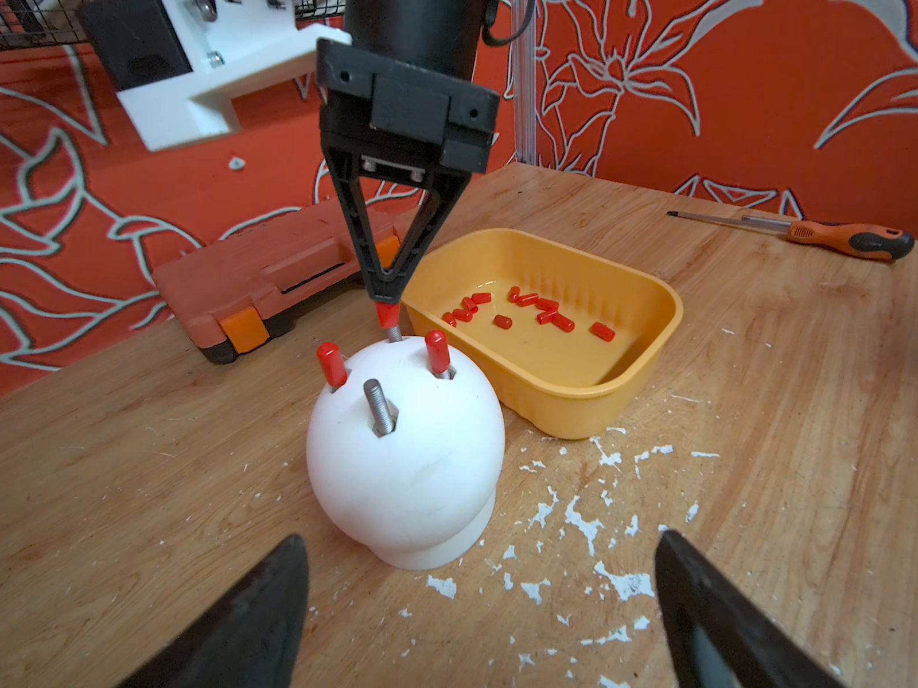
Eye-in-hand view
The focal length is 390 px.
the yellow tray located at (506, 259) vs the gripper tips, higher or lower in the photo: higher
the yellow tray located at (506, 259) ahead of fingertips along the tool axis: 37.8 centimetres
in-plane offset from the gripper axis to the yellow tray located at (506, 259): right by 3.5 centimetres and down by 4.4 centimetres
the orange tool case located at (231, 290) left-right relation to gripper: left
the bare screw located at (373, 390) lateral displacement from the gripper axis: left by 4.8 centimetres
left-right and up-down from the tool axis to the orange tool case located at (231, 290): left by 26.2 centimetres and down by 6.0 centimetres
